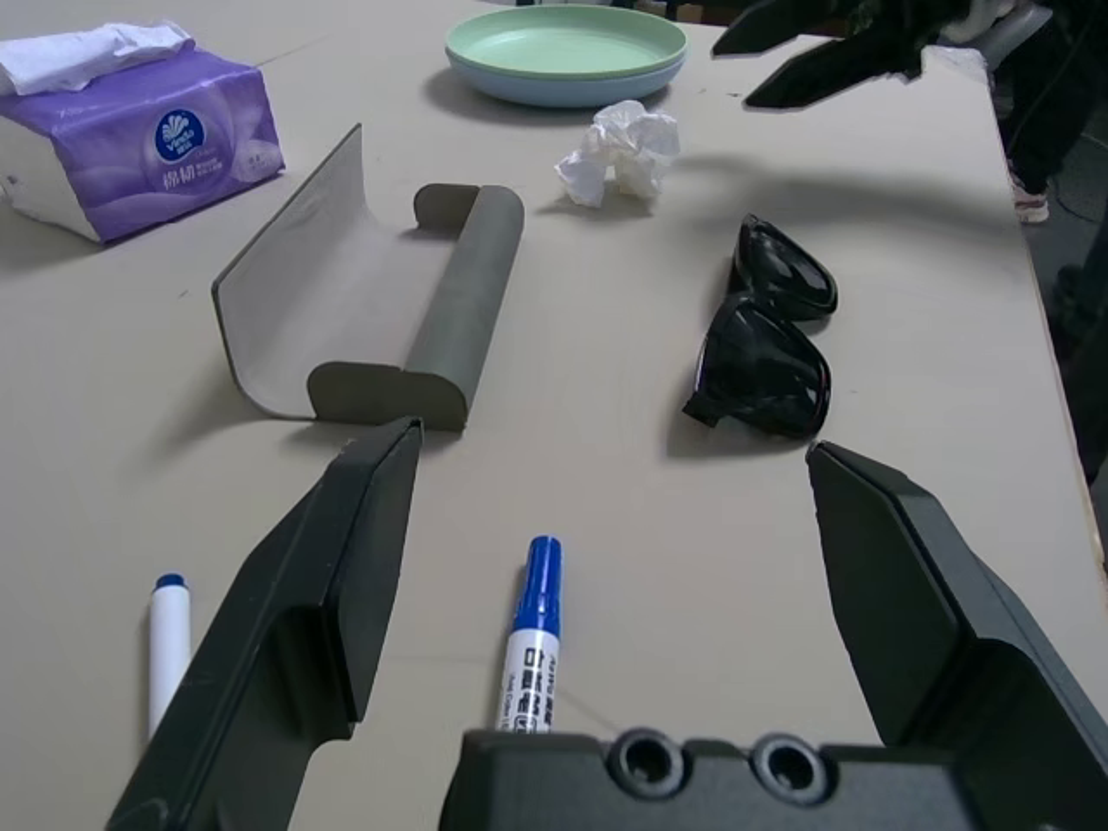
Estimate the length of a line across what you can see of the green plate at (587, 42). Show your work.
Actual span ≈ 19.1 cm
Edges: (447, 42), (684, 42)
Span in pixels = 684 - 447 = 237 px
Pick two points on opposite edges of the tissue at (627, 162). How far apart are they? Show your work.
Actual span ≈ 5.2 cm
Edges: (587, 132), (660, 187)
Span in pixels = sqrt((660 - 587)^2 + (187 - 132)^2) = 91 px
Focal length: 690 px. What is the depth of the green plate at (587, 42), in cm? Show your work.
Distance from the camera = focal length * actual span / span in pixels = 690 * 19.1 / 237 = 55.6 cm
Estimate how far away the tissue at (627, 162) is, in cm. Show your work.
Distance from the camera = focal length * actual span / span in pixels = 690 * 5.2 / 91 = 39.4 cm
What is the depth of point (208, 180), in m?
0.380
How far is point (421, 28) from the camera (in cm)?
66.4
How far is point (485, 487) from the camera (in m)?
0.239
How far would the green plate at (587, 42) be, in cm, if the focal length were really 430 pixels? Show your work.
Distance from the camera = focal length * actual span / span in pixels = 430 * 19.1 / 237 = 34.7 cm
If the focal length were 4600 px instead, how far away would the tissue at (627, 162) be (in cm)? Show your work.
Distance from the camera = focal length * actual span / span in pixels = 4600 * 5.2 / 91 = 262.9 cm
